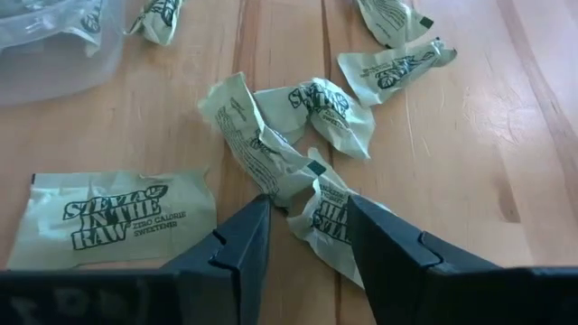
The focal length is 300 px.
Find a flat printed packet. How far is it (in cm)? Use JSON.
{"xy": [122, 217], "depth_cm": 9.9}
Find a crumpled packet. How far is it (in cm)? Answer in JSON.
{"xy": [329, 212], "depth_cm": 10.9}
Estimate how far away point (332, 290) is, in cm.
10.6
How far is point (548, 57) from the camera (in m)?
0.18
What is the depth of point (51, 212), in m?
0.10
